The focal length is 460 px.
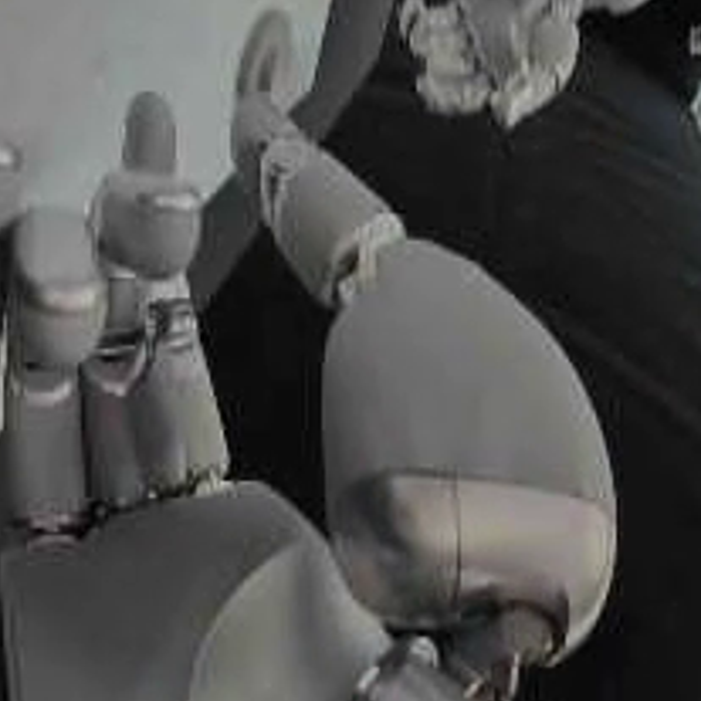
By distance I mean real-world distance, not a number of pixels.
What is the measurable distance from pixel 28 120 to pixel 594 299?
132.4 cm

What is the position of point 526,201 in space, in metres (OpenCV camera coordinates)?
(0.533, -0.328, 1.299)

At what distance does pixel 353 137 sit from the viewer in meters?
1.21

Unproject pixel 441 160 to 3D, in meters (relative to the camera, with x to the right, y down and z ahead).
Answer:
(0.276, -0.423, 1.268)

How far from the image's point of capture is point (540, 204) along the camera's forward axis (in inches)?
51.49

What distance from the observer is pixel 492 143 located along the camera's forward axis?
1.39m

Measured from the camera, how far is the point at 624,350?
3.730ft

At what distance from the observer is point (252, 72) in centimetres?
26.4

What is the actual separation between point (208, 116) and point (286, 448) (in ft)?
1.87

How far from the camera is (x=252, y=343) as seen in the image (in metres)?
0.80

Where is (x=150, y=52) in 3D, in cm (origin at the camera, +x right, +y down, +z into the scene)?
(-8.6, -10.5, 16.9)

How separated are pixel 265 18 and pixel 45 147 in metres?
0.18

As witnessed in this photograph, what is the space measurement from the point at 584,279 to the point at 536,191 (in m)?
0.27

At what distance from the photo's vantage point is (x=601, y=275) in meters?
1.25

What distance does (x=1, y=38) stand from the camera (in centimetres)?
9.4

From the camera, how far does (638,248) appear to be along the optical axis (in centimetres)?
136.5

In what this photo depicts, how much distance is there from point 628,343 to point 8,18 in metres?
1.36

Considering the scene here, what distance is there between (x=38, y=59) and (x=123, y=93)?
0.05 m
